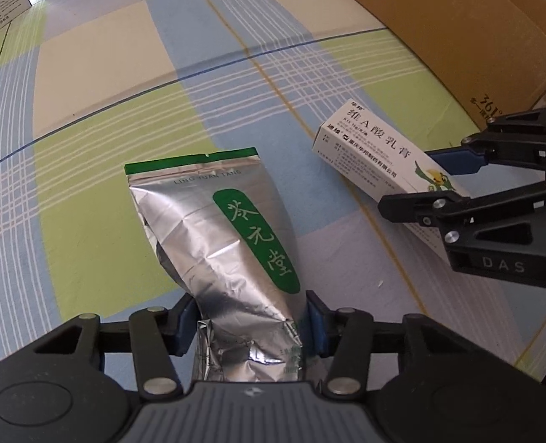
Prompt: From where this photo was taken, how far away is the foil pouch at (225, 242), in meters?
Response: About 0.126 meters from the camera.

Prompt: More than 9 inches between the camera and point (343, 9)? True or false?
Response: true

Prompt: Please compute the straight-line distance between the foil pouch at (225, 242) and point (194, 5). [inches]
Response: I'd say 12.5 inches.

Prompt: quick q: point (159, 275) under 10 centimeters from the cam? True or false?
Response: false

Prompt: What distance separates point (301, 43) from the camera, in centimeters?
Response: The camera is 27.8 centimeters from point (301, 43).

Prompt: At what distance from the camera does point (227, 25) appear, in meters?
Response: Roughly 0.281 meters from the viewpoint.

